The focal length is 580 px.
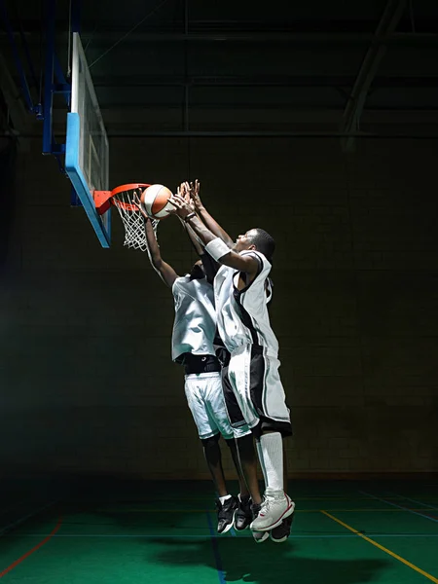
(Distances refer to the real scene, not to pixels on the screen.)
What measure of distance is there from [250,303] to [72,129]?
2.01m

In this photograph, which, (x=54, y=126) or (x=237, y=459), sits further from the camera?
(x=54, y=126)

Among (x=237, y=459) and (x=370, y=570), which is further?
(x=237, y=459)

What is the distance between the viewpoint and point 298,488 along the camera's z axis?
8.70 m

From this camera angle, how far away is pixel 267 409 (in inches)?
140

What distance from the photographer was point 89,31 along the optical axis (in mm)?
9211

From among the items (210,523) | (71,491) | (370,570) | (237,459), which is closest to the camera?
(370,570)

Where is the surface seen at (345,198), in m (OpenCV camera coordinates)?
(2.40, -1.79, 11.08)

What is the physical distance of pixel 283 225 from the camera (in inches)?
431

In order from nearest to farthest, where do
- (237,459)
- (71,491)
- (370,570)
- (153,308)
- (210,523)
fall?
(370,570) → (237,459) → (210,523) → (71,491) → (153,308)

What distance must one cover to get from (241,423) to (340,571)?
1084mm

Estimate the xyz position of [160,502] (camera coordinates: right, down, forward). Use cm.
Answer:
(-73, 260, 720)

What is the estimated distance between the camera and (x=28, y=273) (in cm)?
1056

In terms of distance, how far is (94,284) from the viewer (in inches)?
415

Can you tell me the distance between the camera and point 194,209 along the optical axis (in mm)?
3928

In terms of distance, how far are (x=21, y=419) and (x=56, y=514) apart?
4097 mm

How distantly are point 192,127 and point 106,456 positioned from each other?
6.29m

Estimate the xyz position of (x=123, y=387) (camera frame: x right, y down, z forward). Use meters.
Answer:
(-1.68, 1.68, 10.17)

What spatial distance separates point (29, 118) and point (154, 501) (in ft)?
24.6

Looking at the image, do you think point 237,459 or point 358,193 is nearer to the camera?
point 237,459

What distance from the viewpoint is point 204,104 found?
432 inches

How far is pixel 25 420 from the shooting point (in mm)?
10000

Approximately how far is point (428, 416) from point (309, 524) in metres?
5.65
